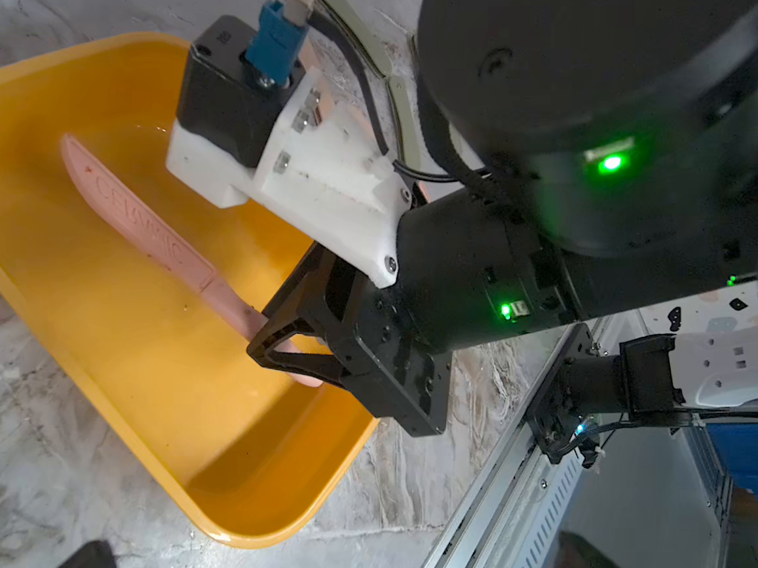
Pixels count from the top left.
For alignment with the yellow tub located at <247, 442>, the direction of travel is left.
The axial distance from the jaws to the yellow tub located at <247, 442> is 0.154 m.
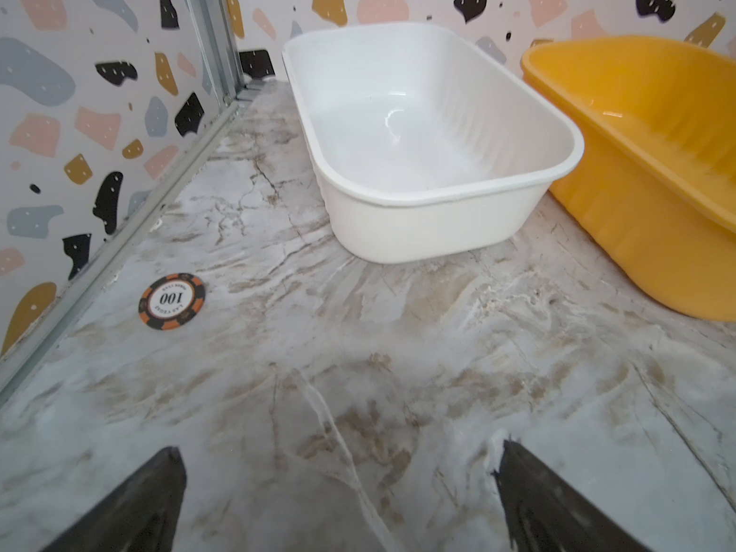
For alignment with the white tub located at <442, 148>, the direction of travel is right.
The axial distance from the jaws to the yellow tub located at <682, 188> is 0.098 m.
